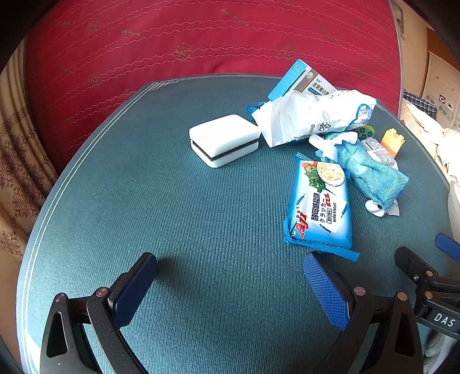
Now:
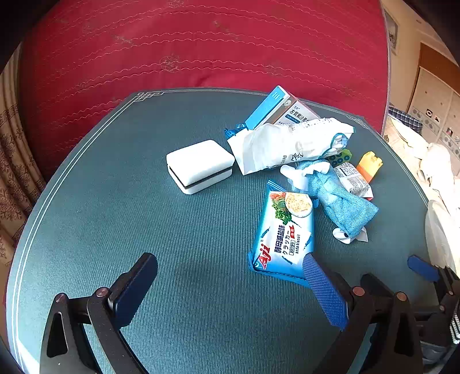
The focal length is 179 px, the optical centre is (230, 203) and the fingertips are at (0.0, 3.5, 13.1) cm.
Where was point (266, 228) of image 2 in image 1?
[301, 195]
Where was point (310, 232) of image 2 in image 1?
[346, 201]
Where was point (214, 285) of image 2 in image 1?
[247, 261]
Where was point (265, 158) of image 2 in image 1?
[292, 127]
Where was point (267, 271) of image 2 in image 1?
[306, 240]
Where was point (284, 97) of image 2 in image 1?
[306, 69]
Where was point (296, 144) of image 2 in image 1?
[323, 113]
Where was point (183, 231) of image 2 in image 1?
[211, 204]
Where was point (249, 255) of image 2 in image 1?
[285, 224]
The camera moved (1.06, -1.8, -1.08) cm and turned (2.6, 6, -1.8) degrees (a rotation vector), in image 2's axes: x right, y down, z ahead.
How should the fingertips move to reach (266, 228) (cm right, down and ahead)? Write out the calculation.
Same point in image 1: (301, 195)
Lens distortion: small
With the camera's turn undone = (301, 195) rotated by (-2.6, -6, 1.8) degrees = (280, 205)
Parallax in y = 205 - 228 = -23 px
Pixels from centre = 205 - 203 = 2 px
Depth = (focal length * move down - pixels from centre * move ahead) / parallax = (179 * (-1.8) - 2 * (-1.08)) / (-23) = (-322.2 - (-2.16)) / (-23) = -320.04 / (-23) = 13.9 cm
Right of the camera = (x - centre x) * depth / focal length = (266 - 230) * 13.9 / 179 = 2.8 cm
Down from the camera = (y - centre y) * depth / focal length = (228 - 203) * 13.9 / 179 = 1.9 cm
Offset = (right, down, depth) - fingertips = (2.8, 1.9, 13.9) - (0.0, 3.5, 13.1) = (2.8, -1.6, 0.8) cm
If I closed now, would that point be between the fingertips? maybe
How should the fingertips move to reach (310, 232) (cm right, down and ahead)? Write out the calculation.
Same point in image 1: (346, 201)
Lens distortion: too large to triangulate
Depth by eye ≈ 14.2 cm
Right of the camera ≈ 6.9 cm
Down from the camera ≈ 2.5 cm
Offset = (right, down, depth) - fingertips = (6.9, 2.5, 14.2) - (0.0, 3.5, 13.1) = (6.9, -1.0, 1.1) cm
If I closed now, would that point be between the fingertips? no
